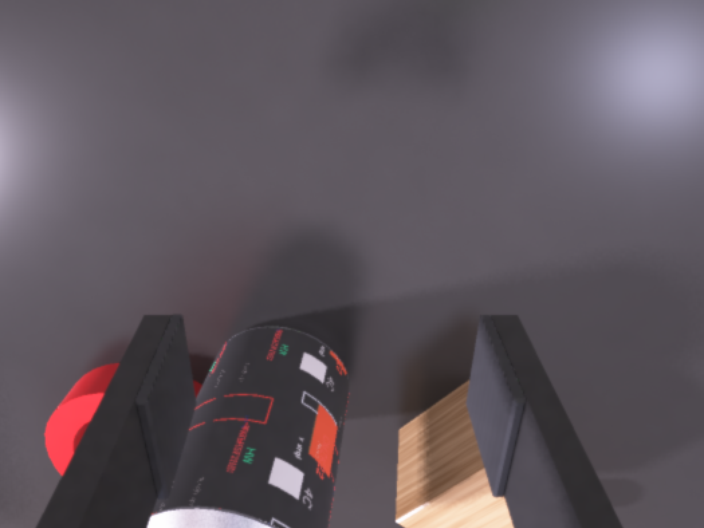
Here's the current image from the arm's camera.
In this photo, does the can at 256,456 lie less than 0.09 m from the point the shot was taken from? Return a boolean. False
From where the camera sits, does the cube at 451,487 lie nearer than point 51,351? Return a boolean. True
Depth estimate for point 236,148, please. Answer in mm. 234 mm
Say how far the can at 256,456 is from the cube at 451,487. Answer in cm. 9.2 cm
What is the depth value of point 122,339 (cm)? 30.0 cm
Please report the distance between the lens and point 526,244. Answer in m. 0.244 m
